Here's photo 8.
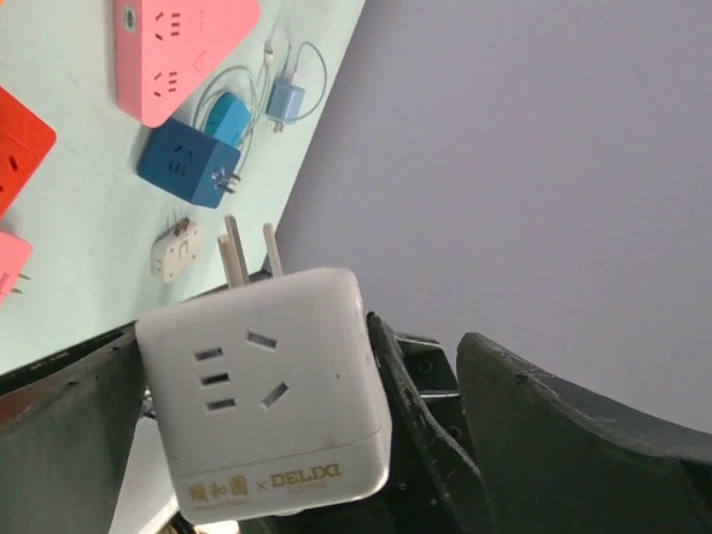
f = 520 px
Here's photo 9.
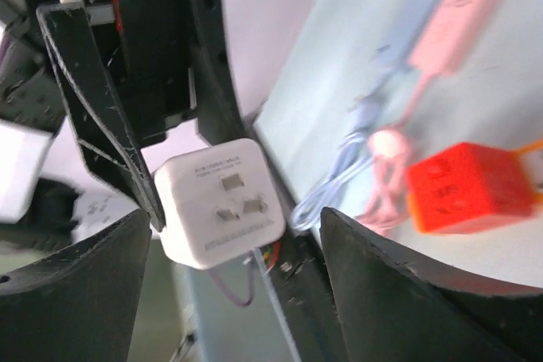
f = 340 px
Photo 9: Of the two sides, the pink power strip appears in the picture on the right.
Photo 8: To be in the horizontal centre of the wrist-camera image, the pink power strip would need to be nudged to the right.
